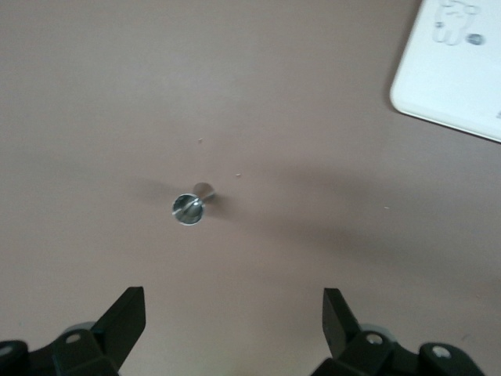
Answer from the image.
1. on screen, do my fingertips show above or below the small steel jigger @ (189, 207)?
In the image, the fingertips are below the small steel jigger @ (189, 207).
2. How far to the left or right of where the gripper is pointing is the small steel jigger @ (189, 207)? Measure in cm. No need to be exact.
About 9 cm to the left, I think.
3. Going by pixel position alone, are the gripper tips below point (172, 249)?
Yes.
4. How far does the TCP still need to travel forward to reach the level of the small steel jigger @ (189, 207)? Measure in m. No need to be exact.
Roughly 0.30 m.
